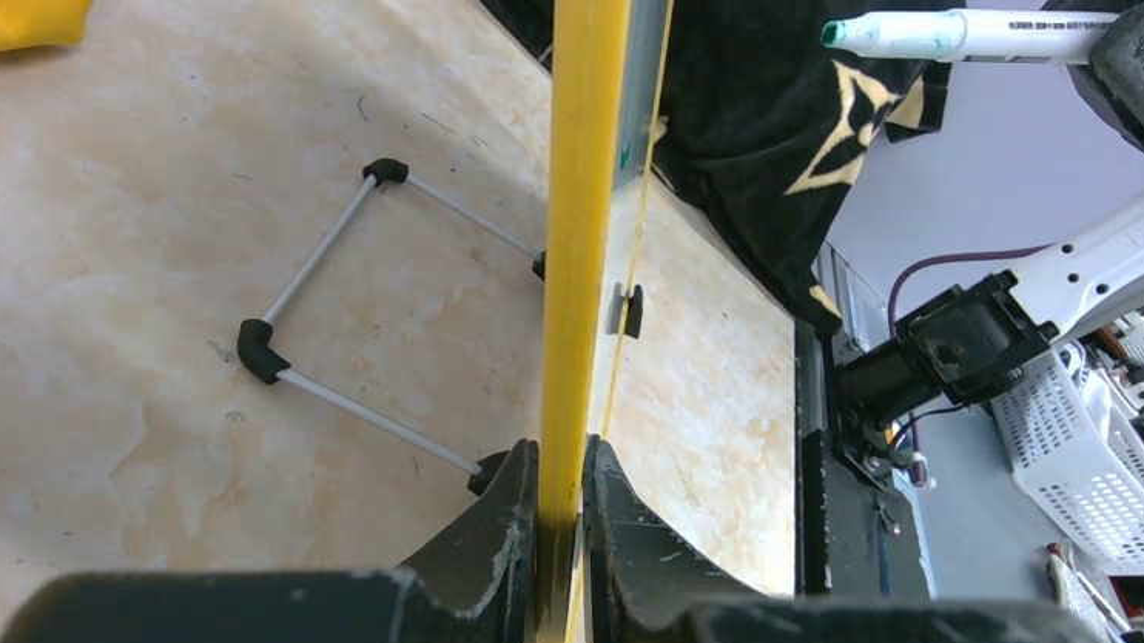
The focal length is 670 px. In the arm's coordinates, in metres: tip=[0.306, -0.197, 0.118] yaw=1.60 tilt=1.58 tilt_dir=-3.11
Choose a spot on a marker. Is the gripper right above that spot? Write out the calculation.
Marker: at (1041, 37)
Spot straight below the gripper: (371, 609)
Offset right in the image ≈ 0.048 m
Offset up in the image ≈ 0.062 m
Image right, in the arm's axes = (cos(yaw), sin(yaw)) = (cos(1.60), sin(1.60)) = (-0.029, 1.000)
Image up, in the arm's axes = (-sin(yaw), cos(yaw)) = (-1.000, -0.029)
Move = offset right * image right + offset up * image up = 0.048 * (-0.029, 1.000) + 0.062 * (-1.000, -0.029) = (-0.063, 0.046) m
Target = tip + move = (0.306, -0.197) + (-0.063, 0.046) = (0.243, -0.151) m
Length of the move = sqrt((-0.063)^2 + 0.046^2) = 0.078 m
Lined up (within 0.02 m)? 0.078 >= 0.02, so no
